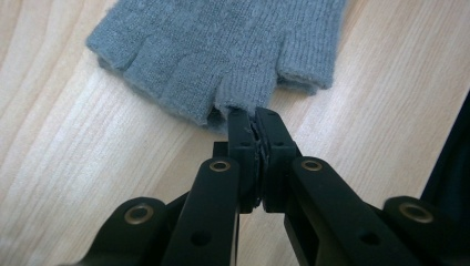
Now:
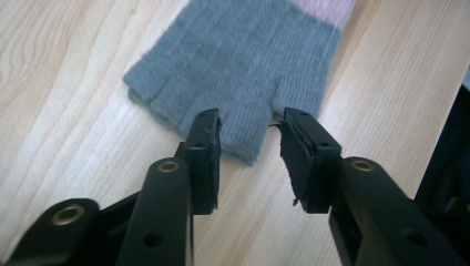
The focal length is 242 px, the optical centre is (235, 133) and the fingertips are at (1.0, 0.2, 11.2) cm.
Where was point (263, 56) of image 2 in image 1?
[263, 6]
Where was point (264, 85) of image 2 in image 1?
[266, 43]
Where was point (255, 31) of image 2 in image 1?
out of view
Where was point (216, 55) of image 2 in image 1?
[203, 6]
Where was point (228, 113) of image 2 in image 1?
[222, 79]
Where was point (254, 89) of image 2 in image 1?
[253, 48]
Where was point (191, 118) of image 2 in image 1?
[174, 88]
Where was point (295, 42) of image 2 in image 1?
out of view
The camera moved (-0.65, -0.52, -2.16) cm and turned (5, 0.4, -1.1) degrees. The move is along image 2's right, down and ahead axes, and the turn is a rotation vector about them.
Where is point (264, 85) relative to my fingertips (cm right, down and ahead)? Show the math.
Match in image 1: (266, 43)
Lens distortion: small, but the point shifts too little to triangulate reliably
Estimated depth ≈ 16.0 cm
Right of the camera = (x − centre x) × depth / focal length = (264 − 235) × 16.0 / 242 = 1.9 cm
Down from the camera = (y − centre y) × depth / focal length = (85 − 133) × 16.0 / 242 = -3.2 cm
Offset = (right, down, depth) − fingertips = (1.9, -3.2, 16.0) − (1.0, 0.2, 11.2) = (0.9, -3.4, 4.8) cm
If I closed now, would that point be between the fingertips? no
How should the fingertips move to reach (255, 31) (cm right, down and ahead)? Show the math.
Match in image 1: out of view, so can't triangulate
Estimated depth ≈ 16.7 cm
Right of the camera = (x − centre x) × depth / focal length = (255 − 235) × 16.7 / 242 = 1.4 cm
Down from the camera = (y − centre y) × depth / focal length = (31 − 133) × 16.7 / 242 = -7.0 cm
Offset = (right, down, depth) − fingertips = (1.4, -7.0, 16.7) − (1.0, 0.2, 11.2) = (0.4, -7.2, 5.5) cm
If I closed now, would that point be between the fingertips? no
